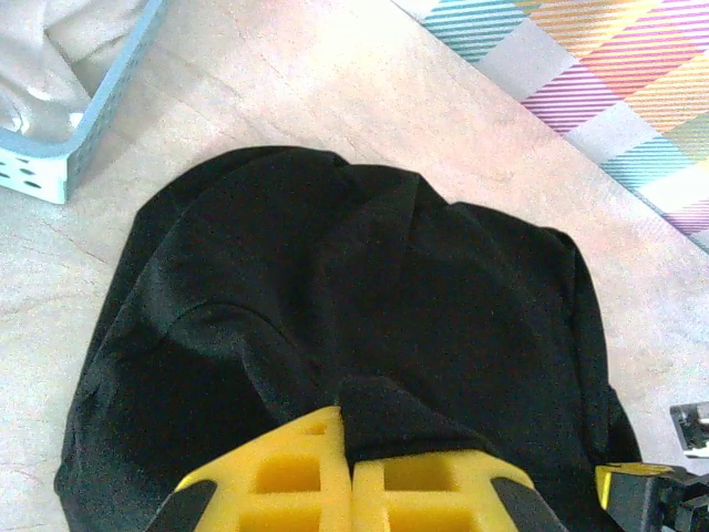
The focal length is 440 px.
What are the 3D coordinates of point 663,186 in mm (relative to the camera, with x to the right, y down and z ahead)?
(482, -124, 659)

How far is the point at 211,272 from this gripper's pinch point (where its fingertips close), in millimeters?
163

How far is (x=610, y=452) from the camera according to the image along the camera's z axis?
1.378ft

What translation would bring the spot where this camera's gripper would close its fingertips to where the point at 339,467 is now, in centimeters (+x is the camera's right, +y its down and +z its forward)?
(-0.2, -0.5, -2.6)

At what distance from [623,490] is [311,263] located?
0.335m

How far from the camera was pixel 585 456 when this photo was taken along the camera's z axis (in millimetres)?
403

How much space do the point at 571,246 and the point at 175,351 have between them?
0.415 meters

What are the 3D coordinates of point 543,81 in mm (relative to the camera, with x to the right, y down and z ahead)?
(244, -232, 539)

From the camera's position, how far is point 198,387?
20.2 centimetres

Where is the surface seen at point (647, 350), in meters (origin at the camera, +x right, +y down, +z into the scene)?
(0.389, 0.108, 0.560)

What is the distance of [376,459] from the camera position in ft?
0.225

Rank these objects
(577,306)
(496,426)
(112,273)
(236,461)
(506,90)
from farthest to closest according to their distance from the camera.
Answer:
(506,90), (577,306), (496,426), (112,273), (236,461)

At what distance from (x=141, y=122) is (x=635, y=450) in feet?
1.758

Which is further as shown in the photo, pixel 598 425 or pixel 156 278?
pixel 598 425

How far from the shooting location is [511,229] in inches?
17.68

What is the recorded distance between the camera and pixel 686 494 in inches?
13.37

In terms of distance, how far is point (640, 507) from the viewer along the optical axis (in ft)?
1.175

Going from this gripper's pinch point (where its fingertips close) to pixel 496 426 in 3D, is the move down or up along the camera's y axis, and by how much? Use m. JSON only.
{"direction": "down", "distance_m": 0.097}

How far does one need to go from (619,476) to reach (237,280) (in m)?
0.373

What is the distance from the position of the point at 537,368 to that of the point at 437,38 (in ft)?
1.264

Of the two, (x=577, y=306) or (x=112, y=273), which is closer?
(x=112, y=273)

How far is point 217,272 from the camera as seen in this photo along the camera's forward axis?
23.7 cm

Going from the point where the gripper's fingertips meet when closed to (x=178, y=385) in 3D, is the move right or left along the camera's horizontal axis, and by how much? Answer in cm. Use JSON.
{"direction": "left", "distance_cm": 8.0}

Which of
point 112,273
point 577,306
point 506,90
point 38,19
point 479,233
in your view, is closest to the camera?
point 38,19

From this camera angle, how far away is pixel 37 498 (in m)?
0.221

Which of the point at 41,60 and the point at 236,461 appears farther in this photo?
the point at 41,60

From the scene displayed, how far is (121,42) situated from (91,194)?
9.3 centimetres
